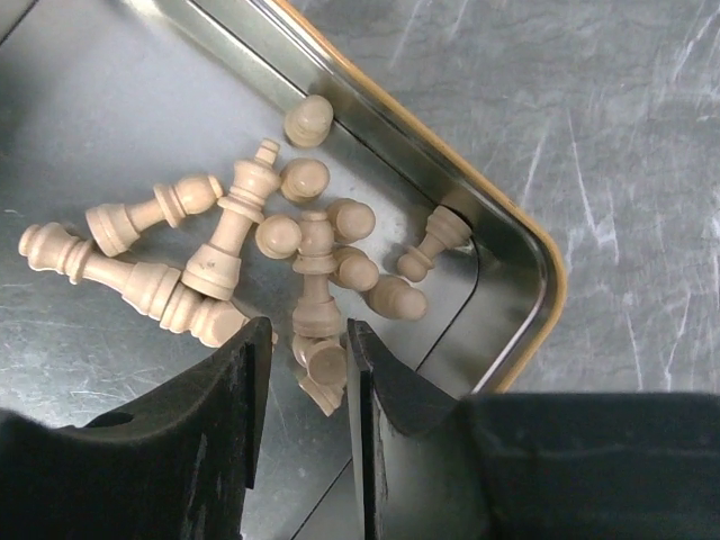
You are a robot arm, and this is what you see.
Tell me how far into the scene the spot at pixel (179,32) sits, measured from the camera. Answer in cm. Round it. About 16 cm
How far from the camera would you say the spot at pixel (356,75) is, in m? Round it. About 0.12 m
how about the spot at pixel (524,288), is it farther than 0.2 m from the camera No
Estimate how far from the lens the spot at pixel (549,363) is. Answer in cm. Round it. About 21 cm
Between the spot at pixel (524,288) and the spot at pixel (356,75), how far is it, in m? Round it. About 0.09 m
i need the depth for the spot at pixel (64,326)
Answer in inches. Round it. About 6 in
